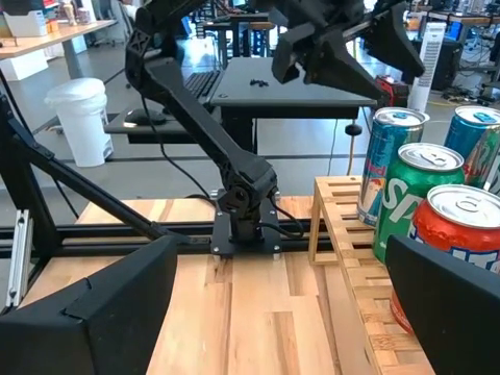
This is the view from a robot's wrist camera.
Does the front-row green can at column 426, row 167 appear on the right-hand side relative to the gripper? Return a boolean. True
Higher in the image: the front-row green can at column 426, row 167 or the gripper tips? The front-row green can at column 426, row 167.
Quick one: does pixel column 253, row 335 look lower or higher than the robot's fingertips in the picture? Lower.
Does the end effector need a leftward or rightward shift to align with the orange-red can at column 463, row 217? Right.
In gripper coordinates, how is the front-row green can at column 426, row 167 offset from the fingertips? Right by 13.4 cm, then down by 2.5 cm, then forward by 17.3 cm.
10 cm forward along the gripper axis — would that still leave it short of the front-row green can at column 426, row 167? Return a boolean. True
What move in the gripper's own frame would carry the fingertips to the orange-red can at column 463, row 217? Right by 12.9 cm, then down by 4.0 cm, then forward by 10.6 cm.
